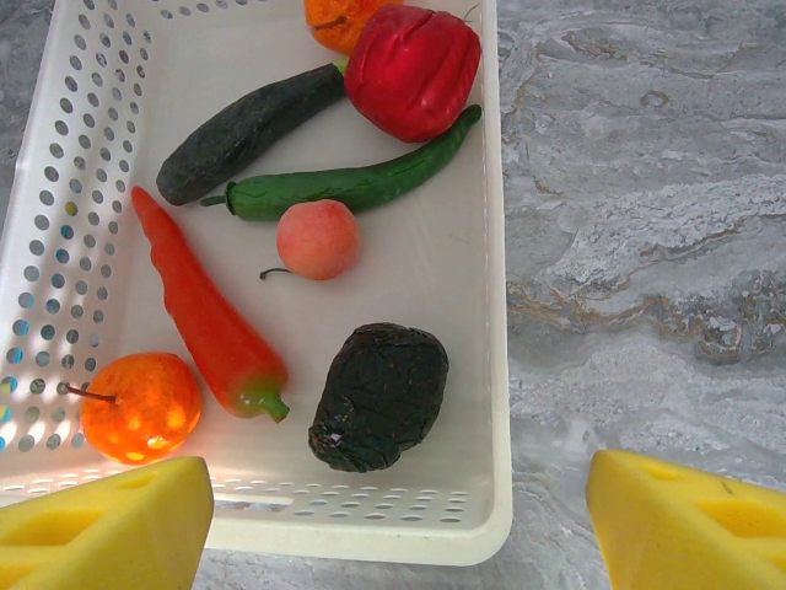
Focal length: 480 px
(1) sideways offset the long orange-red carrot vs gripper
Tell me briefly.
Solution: That's 4.3 in left.
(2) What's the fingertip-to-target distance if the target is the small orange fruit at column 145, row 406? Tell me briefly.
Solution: 8.0 in away.
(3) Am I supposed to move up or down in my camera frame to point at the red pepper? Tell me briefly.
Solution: Should be up.
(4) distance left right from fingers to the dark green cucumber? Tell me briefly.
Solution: 3.6 in left, more or less.
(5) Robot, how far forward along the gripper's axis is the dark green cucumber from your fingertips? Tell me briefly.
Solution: Estimated 9.4 in.
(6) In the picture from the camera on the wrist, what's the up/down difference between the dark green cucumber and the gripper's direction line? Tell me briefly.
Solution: The dark green cucumber is 1.5 in up.
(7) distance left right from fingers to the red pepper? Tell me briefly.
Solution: I'd say 0.3 in right.
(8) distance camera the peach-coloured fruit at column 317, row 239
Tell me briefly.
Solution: Estimated at 9.9 in.
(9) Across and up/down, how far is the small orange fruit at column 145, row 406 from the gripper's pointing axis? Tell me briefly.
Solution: Go 5.1 in left and 3.4 in down.
